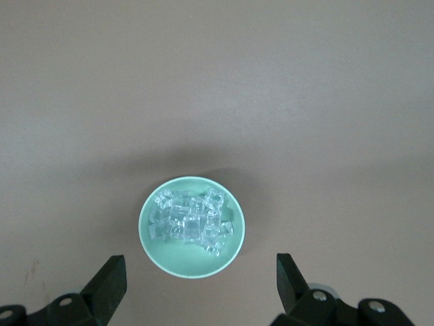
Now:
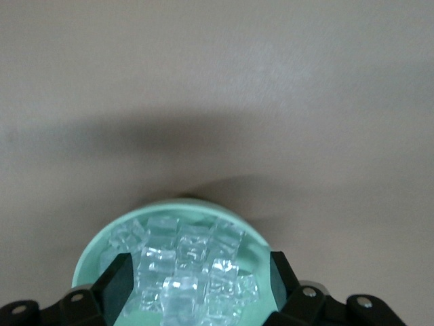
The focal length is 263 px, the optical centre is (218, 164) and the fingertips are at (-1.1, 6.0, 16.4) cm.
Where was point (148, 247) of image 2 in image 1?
[174, 205]
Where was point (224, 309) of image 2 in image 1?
[215, 240]
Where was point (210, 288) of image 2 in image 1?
[207, 225]
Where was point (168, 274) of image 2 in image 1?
[185, 215]
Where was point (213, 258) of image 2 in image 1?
[208, 210]
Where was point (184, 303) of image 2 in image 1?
[194, 225]
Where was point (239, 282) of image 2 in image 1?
[223, 225]
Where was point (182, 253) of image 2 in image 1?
[191, 207]
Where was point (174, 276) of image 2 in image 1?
[188, 215]
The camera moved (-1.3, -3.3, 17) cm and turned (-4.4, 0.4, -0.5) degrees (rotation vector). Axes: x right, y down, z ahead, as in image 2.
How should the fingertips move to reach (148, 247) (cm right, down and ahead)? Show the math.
Match in image 1: (174, 205)
Lens distortion: small
With the camera's turn undone = (174, 205) rotated by (4.4, -0.4, 0.5) degrees = (172, 184)
Shift in y = 184 - 247 = -63 px
Pixels from centre = 184 - 164 = 20 px
Depth = (focal length * move down - pixels from centre * move ahead) / shift = (263 * (-3.3) - 20 * 17) / (-63) = (-867.9 - 340) / (-63) = -1207.9 / (-63) = 19.2 cm
Right of the camera = (x - centre x) * depth / focal length = (148 - 218) * 19.2 / 263 = -5.1 cm
Down from the camera = (y - centre y) * depth / focal length = (247 - 164) * 19.2 / 263 = 6.1 cm
From the fingertips = (right, down, depth) - fingertips = (-5.1, 6.1, 19.2) - (-1.1, 6.0, 16.4) = (-4.0, 0.1, 2.8) cm
Between the fingers? no
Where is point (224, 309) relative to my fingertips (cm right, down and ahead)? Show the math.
Match in image 1: (215, 240)
Lens distortion: small
With the camera's turn undone = (215, 240) rotated by (4.4, -0.4, 0.5) degrees = (213, 219)
Shift in y = 219 - 309 = -90 px
Pixels from centre = 219 - 164 = 55 px
Depth = (focal length * move down - pixels from centre * move ahead) / shift = (263 * (-3.3) - 55 * 17) / (-90) = (-867.9 - 935) / (-90) = -1802.9 / (-90) = 20.0 cm
Right of the camera = (x - centre x) * depth / focal length = (224 - 218) * 20.0 / 263 = 0.5 cm
Down from the camera = (y - centre y) * depth / focal length = (309 - 164) * 20.0 / 263 = 11.0 cm
From the fingertips = (right, down, depth) - fingertips = (0.5, 11.0, 20.0) - (-1.1, 6.0, 16.4) = (1.6, 5.0, 3.6) cm
Between the fingers? no
